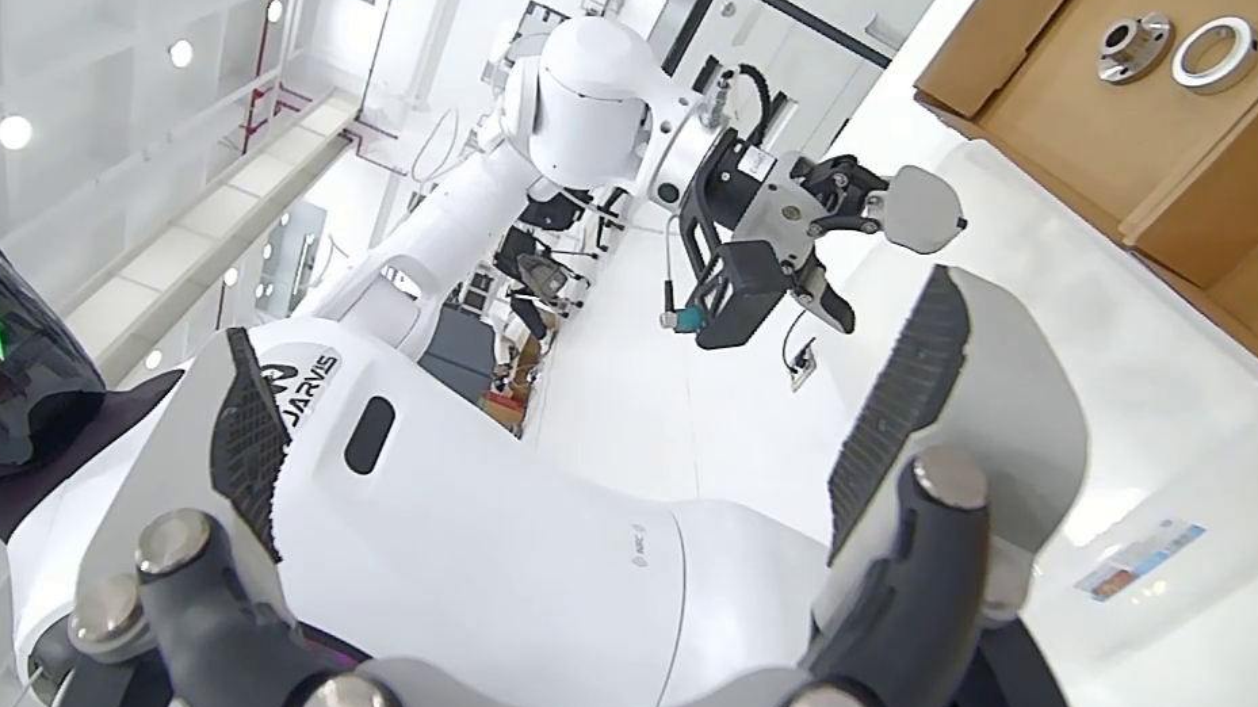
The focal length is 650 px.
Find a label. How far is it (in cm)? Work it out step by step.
Position in the image: (1136, 558)
Edges: (1088, 592), (1187, 523)
Size in the image = √((1187 - 1088)² + (592 - 523)²) = 121 px
Real size ≈ 6.6 cm
Depth = focal length × real size / size in the image = 650 × 6.6 / 121 = 35.5 cm
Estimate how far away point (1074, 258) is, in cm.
45.1
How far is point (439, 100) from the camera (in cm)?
685.9
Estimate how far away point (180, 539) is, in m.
0.077
